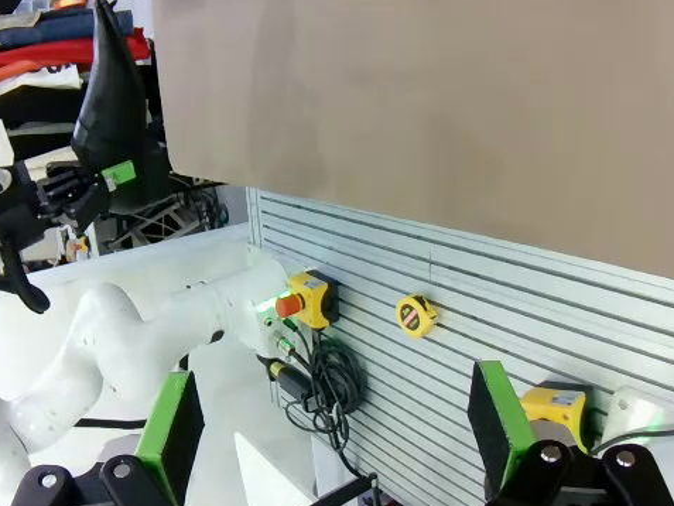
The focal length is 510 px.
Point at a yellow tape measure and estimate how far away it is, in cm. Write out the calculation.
Location: (416, 315)
Endpoints: (400, 300), (428, 328)
Span in pixels = √((428 - 400)² + (328 - 300)²) = 40 px
Actual span ≈ 5.8 cm
Distance from the camera = focal length × actual span / span in pixels = 510 × 5.8 / 40 = 74.0 cm
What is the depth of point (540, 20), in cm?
34.2
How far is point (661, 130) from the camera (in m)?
0.29
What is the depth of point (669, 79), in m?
0.28
